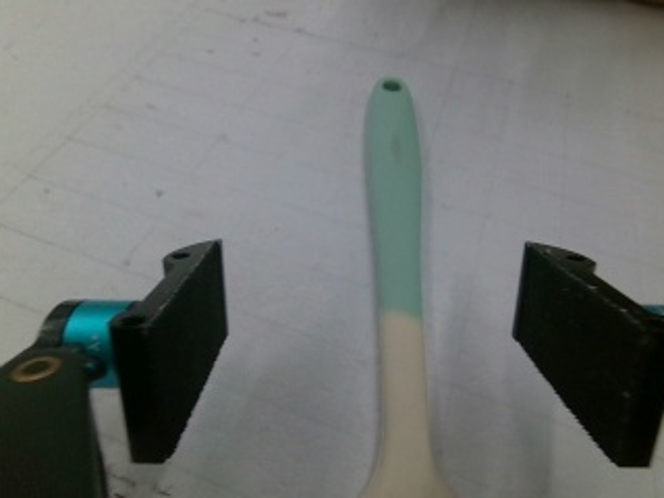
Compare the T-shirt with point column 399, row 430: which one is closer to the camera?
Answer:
Not found.
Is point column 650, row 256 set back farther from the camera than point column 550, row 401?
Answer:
Yes.
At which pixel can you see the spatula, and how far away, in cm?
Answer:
column 397, row 258, 13.0 cm
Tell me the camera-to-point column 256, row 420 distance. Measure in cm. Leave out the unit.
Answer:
10.5
